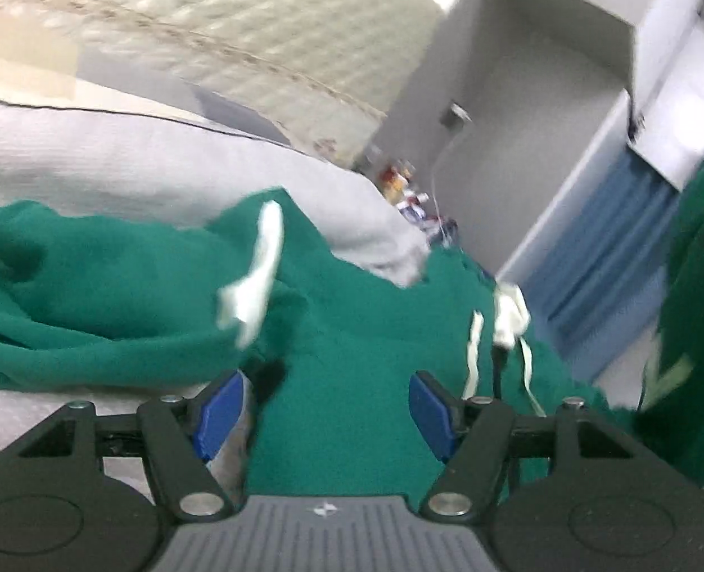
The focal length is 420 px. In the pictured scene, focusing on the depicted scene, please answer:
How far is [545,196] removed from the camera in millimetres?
1258

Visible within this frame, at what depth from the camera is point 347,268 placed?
519mm

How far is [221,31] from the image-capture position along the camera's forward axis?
0.607m

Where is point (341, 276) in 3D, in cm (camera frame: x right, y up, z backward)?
(-1.2, 1.1, -48.8)

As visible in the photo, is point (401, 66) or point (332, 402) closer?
point (332, 402)

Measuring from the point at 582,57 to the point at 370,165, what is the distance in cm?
83.6

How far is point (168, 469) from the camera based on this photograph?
6.8 cm

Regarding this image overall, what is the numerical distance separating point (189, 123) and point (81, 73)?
149mm

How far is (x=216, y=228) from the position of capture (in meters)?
0.364

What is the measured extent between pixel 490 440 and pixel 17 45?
552mm

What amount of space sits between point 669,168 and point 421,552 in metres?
2.229

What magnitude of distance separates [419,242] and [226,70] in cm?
46.3

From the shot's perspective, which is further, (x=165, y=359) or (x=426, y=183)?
(x=426, y=183)

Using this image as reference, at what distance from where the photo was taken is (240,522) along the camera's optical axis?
56 millimetres

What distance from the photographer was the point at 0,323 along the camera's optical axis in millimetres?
148

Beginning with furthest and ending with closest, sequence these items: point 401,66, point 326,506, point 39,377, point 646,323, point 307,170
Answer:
point 646,323, point 401,66, point 307,170, point 39,377, point 326,506

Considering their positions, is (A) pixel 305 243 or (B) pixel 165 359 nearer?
(B) pixel 165 359

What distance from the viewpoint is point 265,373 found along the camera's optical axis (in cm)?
28.5

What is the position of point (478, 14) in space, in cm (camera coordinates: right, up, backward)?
(39.6, 81.9, -105.2)

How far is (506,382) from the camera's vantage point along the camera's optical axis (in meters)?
0.516

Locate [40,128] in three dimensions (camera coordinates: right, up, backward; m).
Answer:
(-0.231, 0.118, -0.236)

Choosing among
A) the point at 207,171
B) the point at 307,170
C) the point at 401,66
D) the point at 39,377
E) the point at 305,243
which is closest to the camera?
the point at 39,377

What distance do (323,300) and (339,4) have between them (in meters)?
0.646
